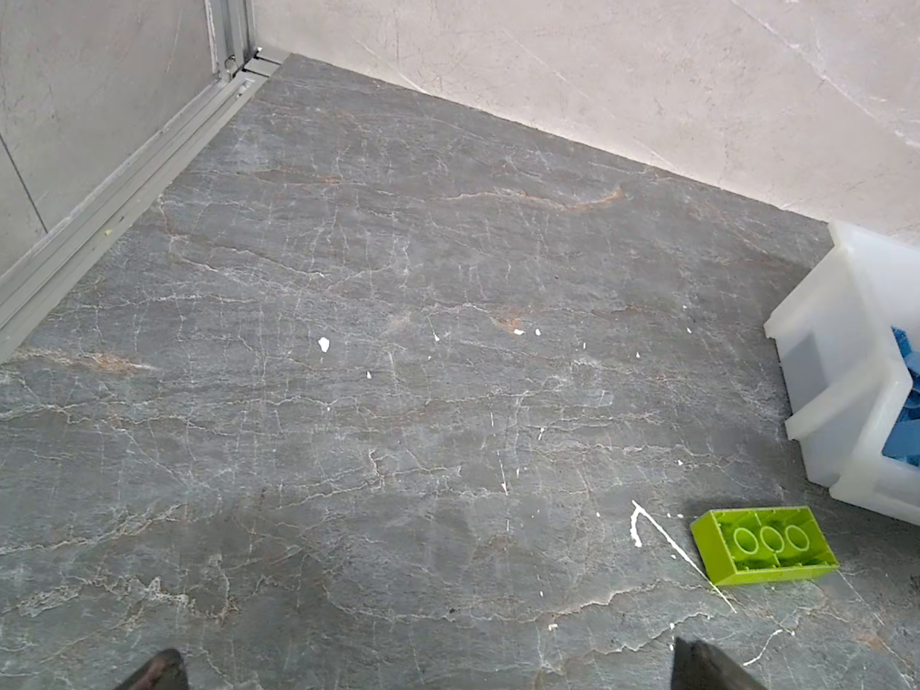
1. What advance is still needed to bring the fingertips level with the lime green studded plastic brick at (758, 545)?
5.4 inches
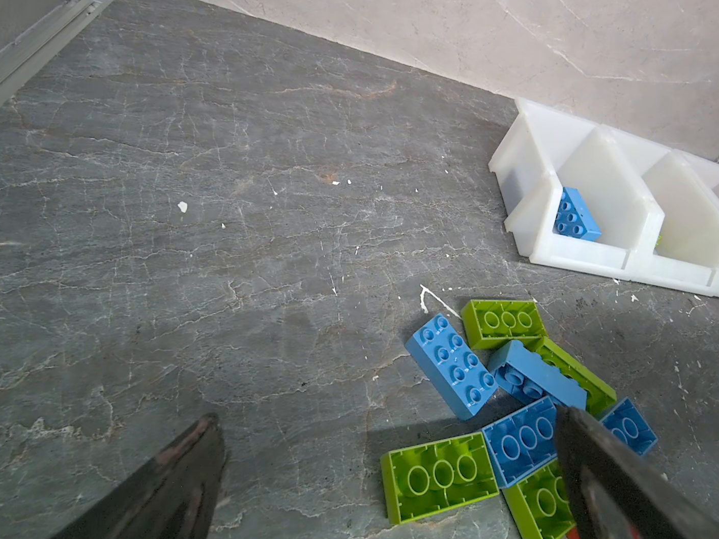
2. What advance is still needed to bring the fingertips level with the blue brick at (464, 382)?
4.3 inches
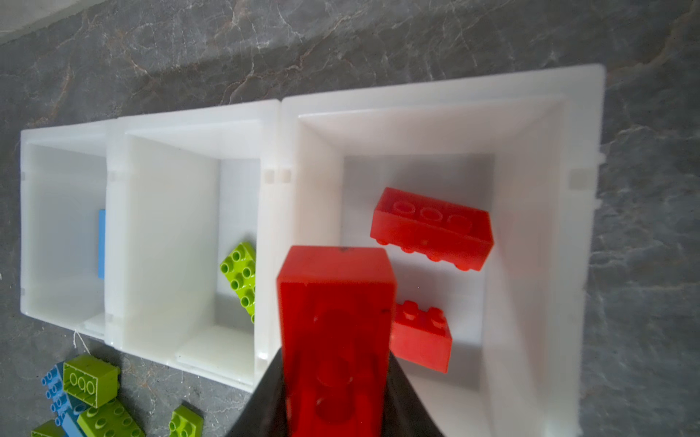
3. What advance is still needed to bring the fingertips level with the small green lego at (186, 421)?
2.7 inches
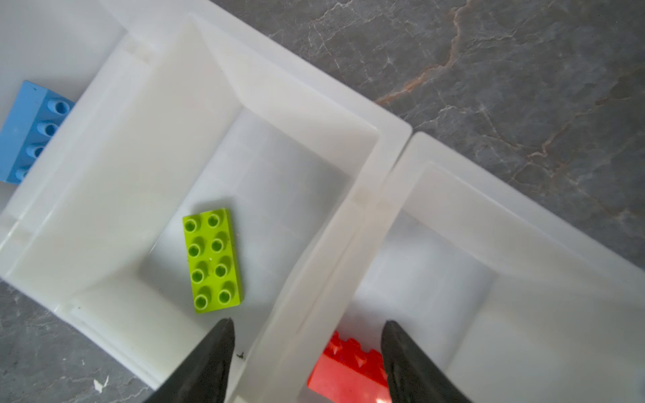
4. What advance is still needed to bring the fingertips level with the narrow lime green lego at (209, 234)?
2.7 inches
